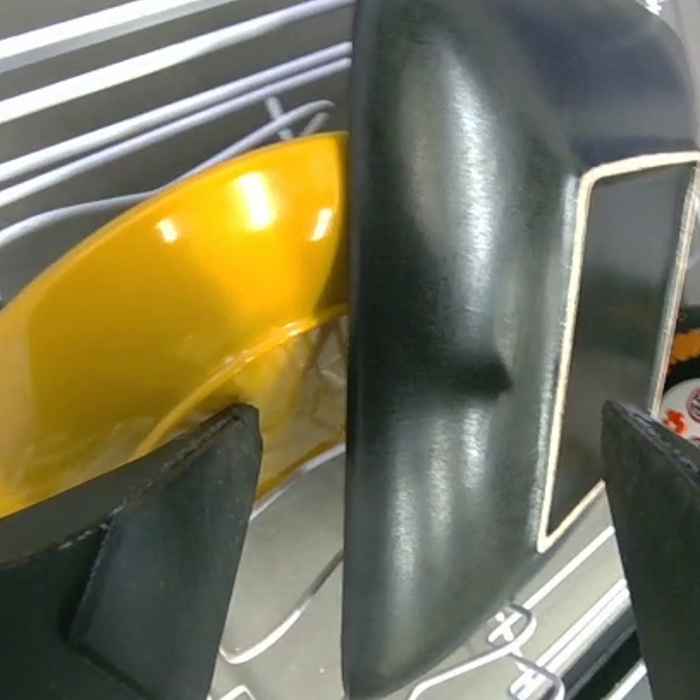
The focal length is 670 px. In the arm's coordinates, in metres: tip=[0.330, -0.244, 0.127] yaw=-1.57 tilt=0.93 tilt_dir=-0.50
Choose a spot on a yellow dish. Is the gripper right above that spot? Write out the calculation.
Yellow dish: pixel (202, 305)
Where the gripper would land: (427, 419)
Error right in the picture: about -0.049 m
Error up in the picture: about 0.027 m
Picture right, in the arm's axes = (cos(yaw), sin(yaw)) = (cos(-1.57), sin(-1.57)) = (0.001, -1.000)
Picture up, in the arm's axes = (-sin(yaw), cos(yaw)) = (1.000, 0.001)
Move = error right * picture right + error up * picture up = -0.049 * (0.001, -1.000) + 0.027 * (1.000, 0.001) = (0.027, 0.049) m
New position = tip + move = (0.330, -0.244) + (0.027, 0.049) = (0.357, -0.195) m
Distance to move = sqrt(0.027^2 + 0.049^2) = 0.056 m
Lined up (within 0.02 m)? 0.056 >= 0.02, so no
